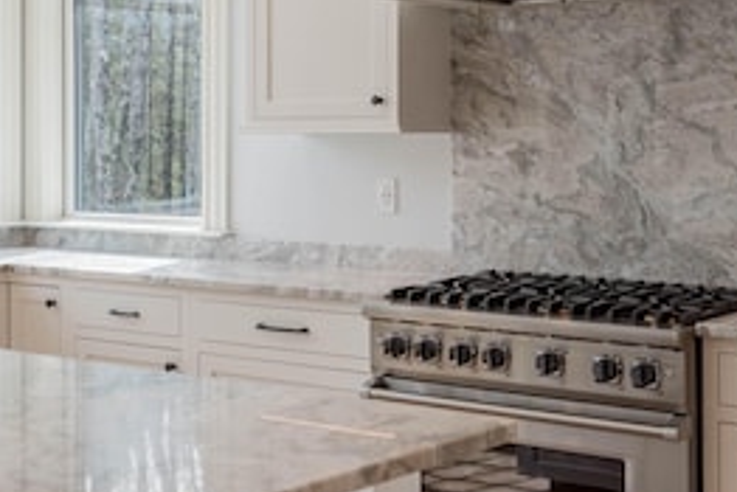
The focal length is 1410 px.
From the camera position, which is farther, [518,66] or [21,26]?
[21,26]

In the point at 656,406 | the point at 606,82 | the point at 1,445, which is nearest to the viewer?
the point at 1,445

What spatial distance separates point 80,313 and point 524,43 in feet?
5.54

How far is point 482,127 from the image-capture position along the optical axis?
14.1ft

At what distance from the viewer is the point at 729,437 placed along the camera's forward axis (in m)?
3.37

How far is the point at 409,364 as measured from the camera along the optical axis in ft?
12.4

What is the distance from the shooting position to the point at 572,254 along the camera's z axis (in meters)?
4.16

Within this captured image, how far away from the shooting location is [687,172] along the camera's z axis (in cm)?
393

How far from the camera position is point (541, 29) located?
4171 mm

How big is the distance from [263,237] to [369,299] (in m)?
1.11

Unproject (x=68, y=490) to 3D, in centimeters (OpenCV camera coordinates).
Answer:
(-34, 28, 161)

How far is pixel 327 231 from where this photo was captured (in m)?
4.72

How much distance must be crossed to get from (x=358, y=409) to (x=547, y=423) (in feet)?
5.12

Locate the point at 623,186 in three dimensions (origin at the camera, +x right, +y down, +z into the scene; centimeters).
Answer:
(72, -17, 404)

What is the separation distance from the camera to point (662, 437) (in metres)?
3.40

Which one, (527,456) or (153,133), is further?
(153,133)

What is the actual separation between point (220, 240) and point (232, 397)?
2.83 metres

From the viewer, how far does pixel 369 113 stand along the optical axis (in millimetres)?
4162

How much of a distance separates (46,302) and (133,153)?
2.76ft

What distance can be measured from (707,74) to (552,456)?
1.13 m

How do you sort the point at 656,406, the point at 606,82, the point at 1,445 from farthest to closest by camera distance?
the point at 606,82 → the point at 656,406 → the point at 1,445

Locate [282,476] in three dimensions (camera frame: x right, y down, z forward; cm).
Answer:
(-10, 27, 170)

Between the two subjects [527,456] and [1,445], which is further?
[527,456]
